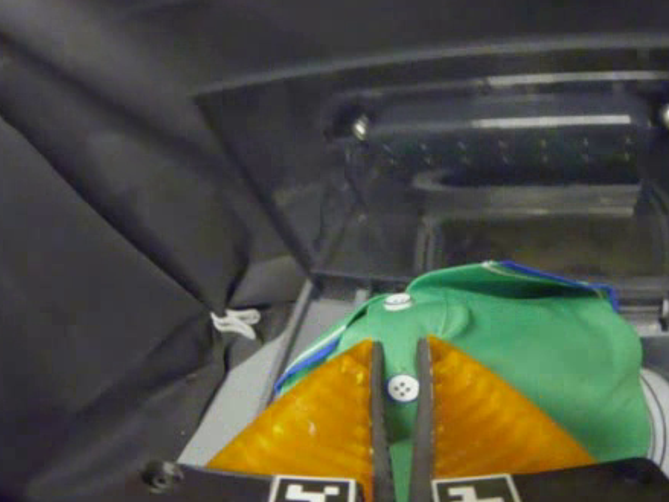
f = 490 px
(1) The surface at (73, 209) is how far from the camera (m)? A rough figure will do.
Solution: 0.91 meters
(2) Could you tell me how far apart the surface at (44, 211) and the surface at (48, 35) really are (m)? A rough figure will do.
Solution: 0.40 meters
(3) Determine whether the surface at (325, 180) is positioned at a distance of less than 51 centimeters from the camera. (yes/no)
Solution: yes
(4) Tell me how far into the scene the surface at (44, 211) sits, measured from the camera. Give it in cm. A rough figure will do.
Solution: 87 centimeters
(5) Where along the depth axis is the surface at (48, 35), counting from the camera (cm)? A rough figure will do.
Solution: 63 centimeters
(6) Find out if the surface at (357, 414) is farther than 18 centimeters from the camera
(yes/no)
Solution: no
